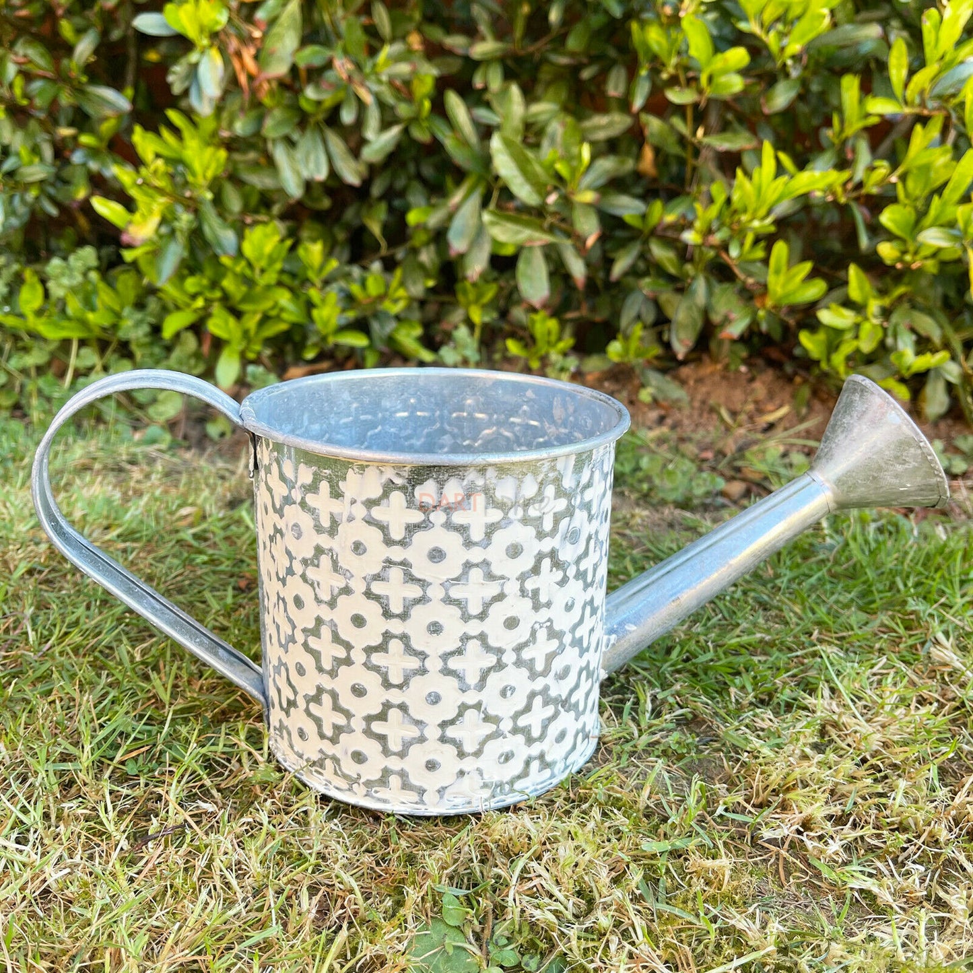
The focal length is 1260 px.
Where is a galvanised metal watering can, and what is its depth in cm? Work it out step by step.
Pixel: (462, 565)
Opposite edges: (122, 599), (946, 497)
Size in pixels = √((946 - 122)² + (599 - 497)²) = 830 px
Real size ≈ 28.3 cm
Distance from the camera = focal length · real size / size in pixels = 1260 · 28.3 / 830 = 43.0 cm
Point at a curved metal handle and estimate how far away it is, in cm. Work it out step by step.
Pixel: (112, 567)
Opposite edges: (89, 386), (260, 704)
Size in pixels = √((260 - 89)² + (704 - 386)²) = 361 px
Real size ≈ 13.0 cm
Distance from the camera = focal length · real size / size in pixels = 1260 · 13.0 / 361 = 45.4 cm
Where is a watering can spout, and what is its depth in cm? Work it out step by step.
Pixel: (765, 527)
Opposite edges: (605, 644), (916, 428)
Size in pixels = √((916 - 605)² + (644 - 428)²) = 379 px
Real size ≈ 14.7 cm
Distance from the camera = focal length · real size / size in pixels = 1260 · 14.7 / 379 = 48.9 cm
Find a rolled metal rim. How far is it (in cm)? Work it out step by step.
Pixel: (430, 457)
Opposite edges: (240, 417), (629, 422)
Size in pixels = √((629 - 240)² + (422 - 417)²) = 389 px
Real size ≈ 12.8 cm
Distance from the camera = focal length · real size / size in pixels = 1260 · 12.8 / 389 = 41.5 cm
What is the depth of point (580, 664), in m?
0.44
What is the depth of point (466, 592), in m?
0.41
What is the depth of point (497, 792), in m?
0.44
